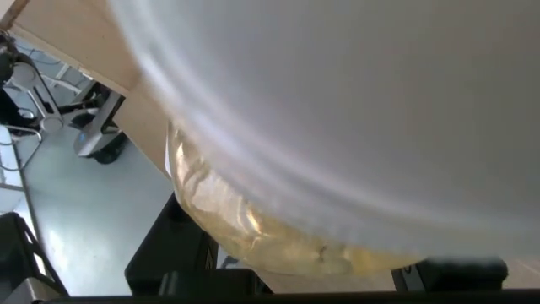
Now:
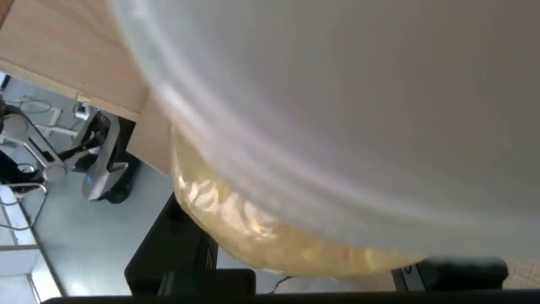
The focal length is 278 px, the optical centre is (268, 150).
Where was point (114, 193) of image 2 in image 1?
[103, 154]
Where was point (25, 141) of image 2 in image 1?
[30, 89]
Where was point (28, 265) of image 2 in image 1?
[11, 204]
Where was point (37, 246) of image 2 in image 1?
[23, 188]
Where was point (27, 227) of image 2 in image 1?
[16, 169]
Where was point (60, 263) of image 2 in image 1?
[40, 209]
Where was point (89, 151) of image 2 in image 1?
[87, 110]
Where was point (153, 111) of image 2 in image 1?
[141, 92]
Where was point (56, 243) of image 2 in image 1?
[40, 189]
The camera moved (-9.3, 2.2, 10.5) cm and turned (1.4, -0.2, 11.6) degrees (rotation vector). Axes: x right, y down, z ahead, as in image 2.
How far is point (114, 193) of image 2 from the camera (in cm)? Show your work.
Same point in image 1: (103, 154)
Lens distortion: small
Corrected for the turn = (103, 154) rotated by (-1.4, 0.2, -11.6) degrees = (109, 194)
Shift in x = 109 - 114 = -5 px, too small to triangulate
Depth by eye ≈ 165.1 cm
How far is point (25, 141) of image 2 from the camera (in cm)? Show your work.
Same point in image 1: (30, 89)
Lens distortion: small
Corrected for the turn = (30, 89) rotated by (-1.4, 0.2, -11.6) degrees = (26, 145)
Shift in y = 145 - 141 = 4 px, too small to triangulate
Depth by eye ≈ 139.9 cm
